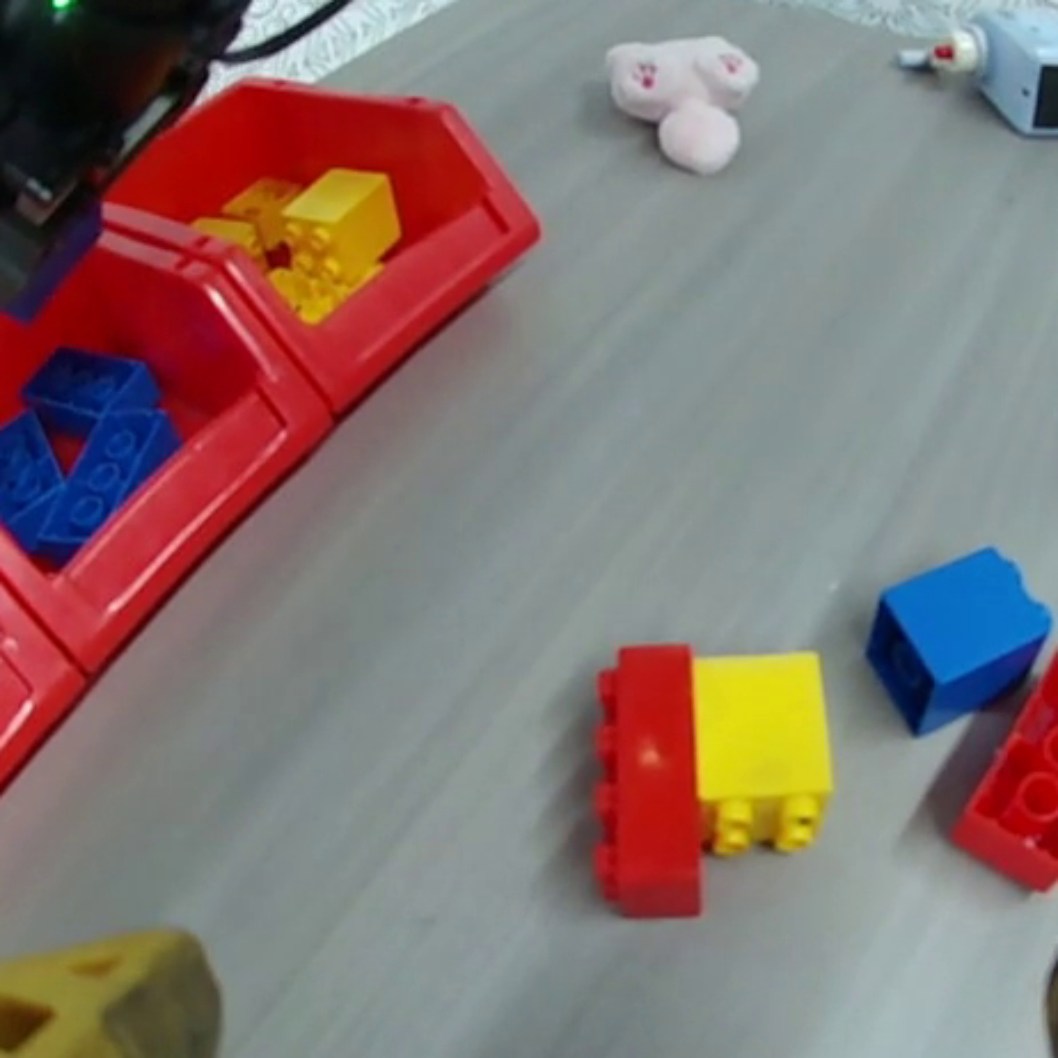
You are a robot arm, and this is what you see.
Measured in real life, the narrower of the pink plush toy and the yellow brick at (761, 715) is the yellow brick.
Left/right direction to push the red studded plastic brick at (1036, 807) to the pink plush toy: left.
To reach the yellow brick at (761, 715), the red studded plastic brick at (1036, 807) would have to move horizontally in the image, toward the left.
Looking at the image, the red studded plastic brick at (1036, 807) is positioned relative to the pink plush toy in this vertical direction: down.
